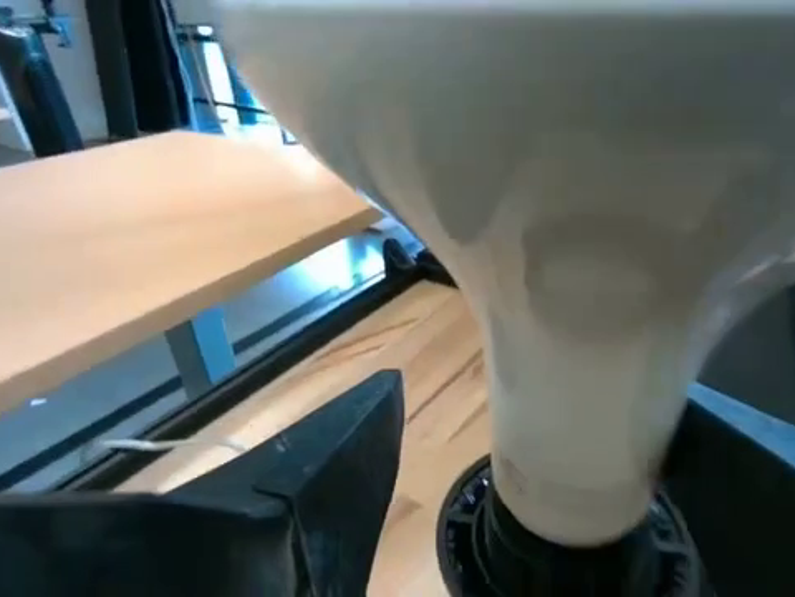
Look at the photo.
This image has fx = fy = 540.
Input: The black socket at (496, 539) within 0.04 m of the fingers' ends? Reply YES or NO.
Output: YES.
